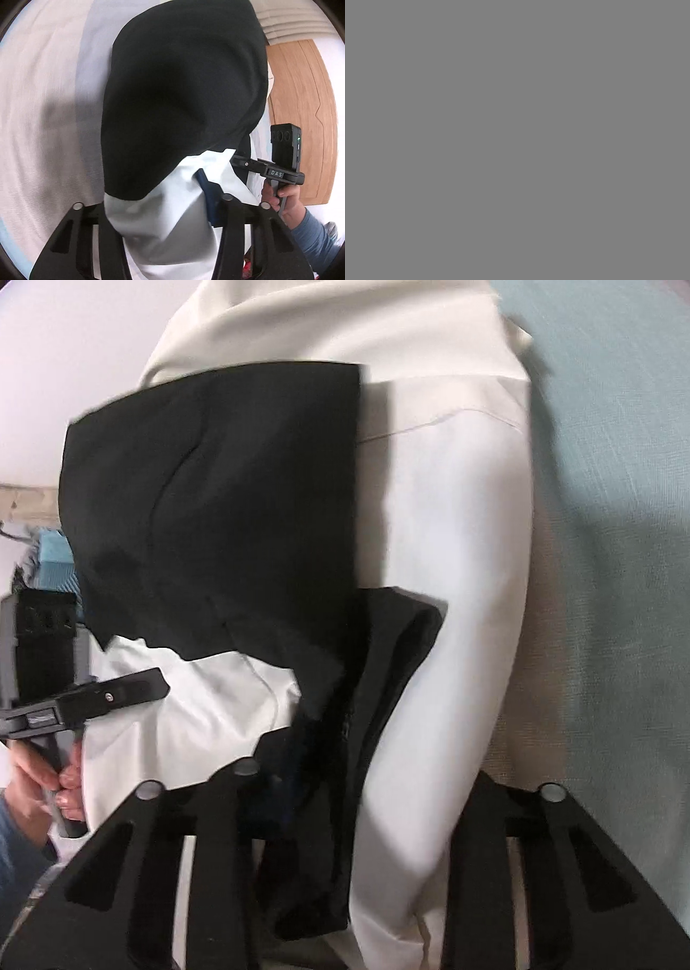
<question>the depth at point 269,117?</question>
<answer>0.697 m</answer>
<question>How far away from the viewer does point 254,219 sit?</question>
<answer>0.061 m</answer>
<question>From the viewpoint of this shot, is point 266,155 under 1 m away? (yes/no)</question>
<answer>yes</answer>
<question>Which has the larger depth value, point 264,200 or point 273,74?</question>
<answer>point 273,74</answer>
